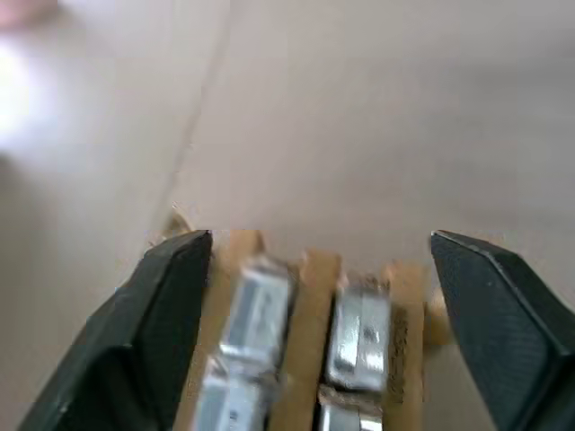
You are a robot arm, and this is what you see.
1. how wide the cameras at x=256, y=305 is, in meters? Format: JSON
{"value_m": 0.024}
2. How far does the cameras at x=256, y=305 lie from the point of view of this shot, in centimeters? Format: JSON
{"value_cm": 15.2}
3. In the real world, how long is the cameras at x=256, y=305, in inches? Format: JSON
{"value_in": 1.8}
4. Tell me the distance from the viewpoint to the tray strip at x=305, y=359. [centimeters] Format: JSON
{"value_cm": 15.3}
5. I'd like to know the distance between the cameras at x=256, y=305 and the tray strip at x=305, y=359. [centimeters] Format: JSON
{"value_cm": 3.2}
